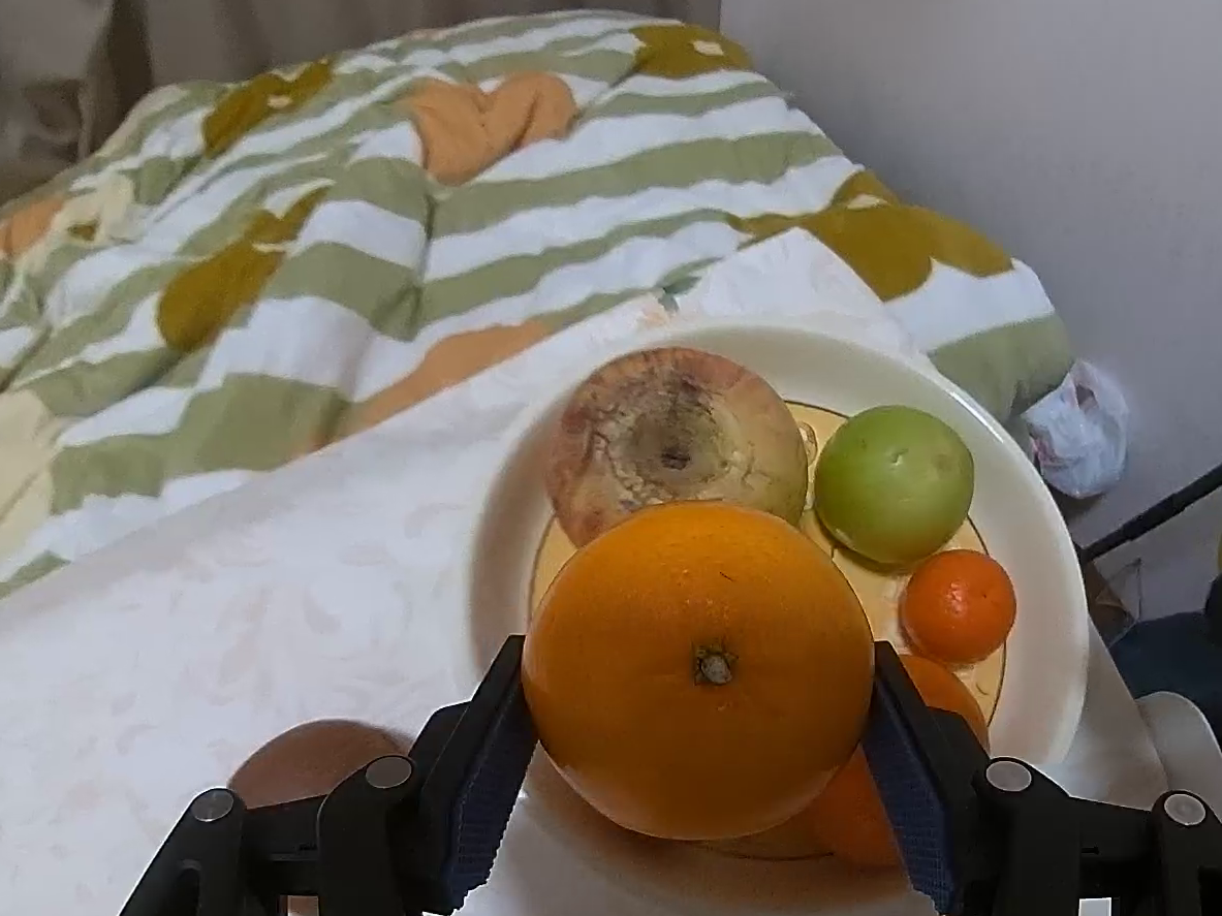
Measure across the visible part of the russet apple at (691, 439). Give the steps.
Actual span ≈ 6.8 cm
Edge pixels: (545, 455), (798, 428)
Span in the image = √((798 - 545)² + (455 - 428)²) = 254 px
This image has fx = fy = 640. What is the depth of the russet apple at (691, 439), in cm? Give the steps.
Depth = focal length × actual span / span in the image = 640 × 6.8 / 254 = 17.1 cm
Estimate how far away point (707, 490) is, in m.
0.16
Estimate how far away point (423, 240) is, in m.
0.54
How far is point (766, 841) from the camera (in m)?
0.16
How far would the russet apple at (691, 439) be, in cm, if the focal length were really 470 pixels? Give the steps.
Depth = focal length × actual span / span in the image = 470 × 6.8 / 254 = 12.6 cm
